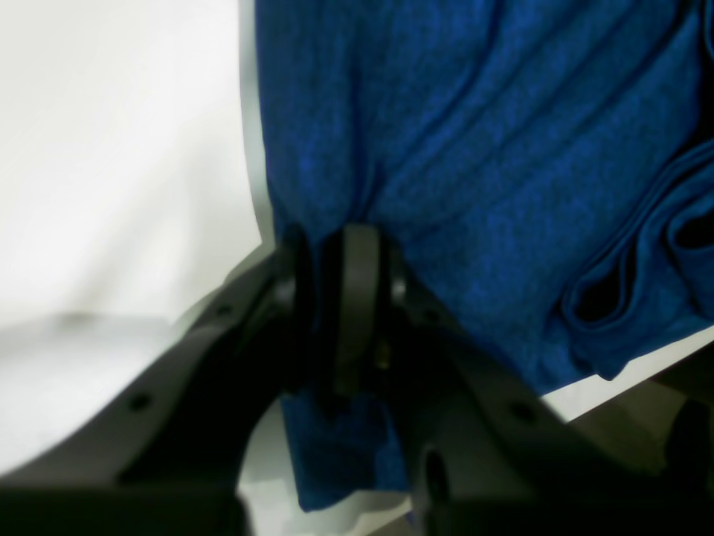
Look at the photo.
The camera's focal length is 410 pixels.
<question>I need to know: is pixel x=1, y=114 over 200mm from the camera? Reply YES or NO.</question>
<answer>NO.</answer>
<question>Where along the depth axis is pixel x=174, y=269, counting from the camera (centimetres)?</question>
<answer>11.1cm.</answer>
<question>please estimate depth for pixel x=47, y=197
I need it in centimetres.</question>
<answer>9.6cm.</answer>
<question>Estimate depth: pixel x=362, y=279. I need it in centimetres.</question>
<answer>9.2cm.</answer>
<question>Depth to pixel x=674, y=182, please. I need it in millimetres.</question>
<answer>132mm.</answer>
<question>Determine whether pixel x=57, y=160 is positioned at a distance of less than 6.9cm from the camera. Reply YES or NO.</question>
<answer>NO.</answer>
